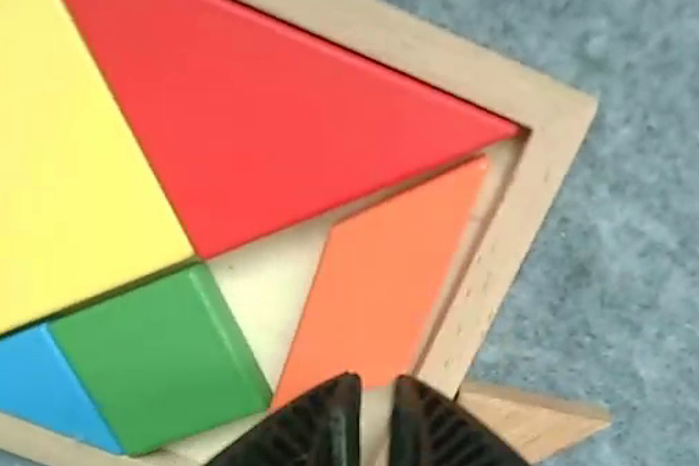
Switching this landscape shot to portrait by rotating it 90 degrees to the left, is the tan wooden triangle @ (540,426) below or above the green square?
above
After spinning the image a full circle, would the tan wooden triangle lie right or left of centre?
right
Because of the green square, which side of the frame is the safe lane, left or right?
right
